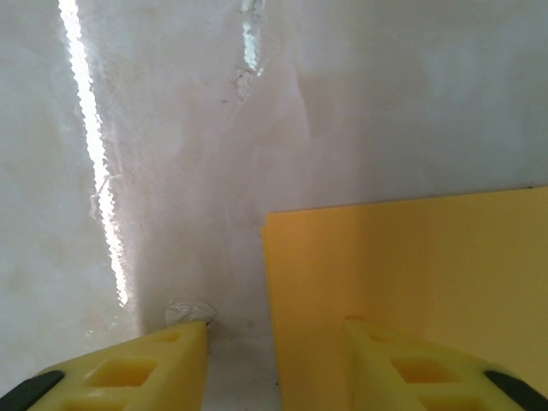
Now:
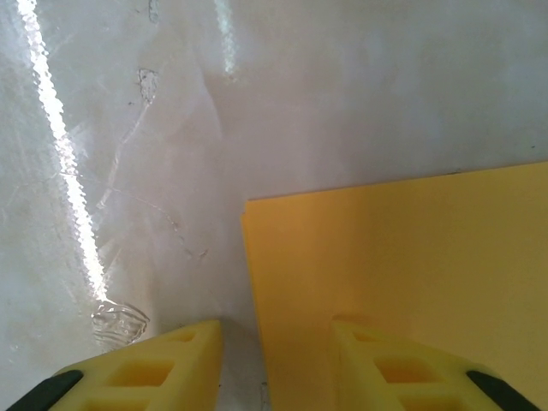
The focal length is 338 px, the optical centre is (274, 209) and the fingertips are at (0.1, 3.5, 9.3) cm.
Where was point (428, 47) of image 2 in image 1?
[519, 60]
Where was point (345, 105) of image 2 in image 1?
[432, 115]
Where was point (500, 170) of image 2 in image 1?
out of view
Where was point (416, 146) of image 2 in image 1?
[495, 160]
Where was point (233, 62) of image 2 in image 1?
[328, 66]
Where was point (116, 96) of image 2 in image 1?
[211, 93]
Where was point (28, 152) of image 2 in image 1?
[122, 144]
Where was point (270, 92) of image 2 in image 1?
[361, 98]
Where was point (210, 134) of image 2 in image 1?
[298, 135]
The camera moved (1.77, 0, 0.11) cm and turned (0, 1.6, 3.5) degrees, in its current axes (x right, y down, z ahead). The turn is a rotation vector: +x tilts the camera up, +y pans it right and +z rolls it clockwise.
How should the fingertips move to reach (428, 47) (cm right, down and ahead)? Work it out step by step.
Same point in image 1: (519, 60)
Lens distortion: small
Corrected for the turn = (519, 60) rotated by (0, -1.6, -3.5) degrees = (496, 49)
Shift in x = 496 − 428 = 68 px
Pixels from centre = 496 − 274 = 222 px
Depth = (focal length × move right − pixels from centre × move ahead) ÷ shift = (338 × 1.77 − 222 × 0.11) ÷ 68 = (598.26 − 24.42) ÷ 68 = 573.84 ÷ 68 = 8.4 cm
Right of the camera = (x − centre x) × depth ÷ focal length = (428 − 274) × 8.4 ÷ 338 = 3.8 cm
Down from the camera = (y − centre y) × depth ÷ focal length = (47 − 209) × 8.4 ÷ 338 = -4.0 cm
From the fingertips = (right, down, depth) − fingertips = (3.8, -4.0, 8.4) − (0.1, 3.5, 9.3) = (3.7, -7.5, -0.9) cm
Between the fingers? no
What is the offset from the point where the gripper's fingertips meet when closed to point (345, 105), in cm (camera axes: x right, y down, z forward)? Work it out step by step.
Same point in image 1: (432, 115)
Lens distortion: small
Corrected for the turn = (432, 115) rotated by (0, -1.6, -3.5) degrees = (415, 107)
Shift in x = 415 − 345 = 70 px
Pixels from centre = 415 − 274 = 141 px
Depth = (focal length × move right − pixels from centre × move ahead) ÷ shift = (338 × 1.77 − 141 × 0.11) ÷ 70 = (598.26 − 15.51) ÷ 70 = 582.75 ÷ 70 = 8.3 cm
Right of the camera = (x − centre x) × depth ÷ focal length = (345 − 274) × 8.3 ÷ 338 = 1.7 cm
Down from the camera = (y − centre y) × depth ÷ focal length = (105 − 209) × 8.3 ÷ 338 = -2.6 cm
From the fingertips = (right, down, depth) − fingertips = (1.7, -2.6, 8.3) − (0.1, 3.5, 9.3) = (1.6, -6.1, -1.0) cm
Between the fingers? no
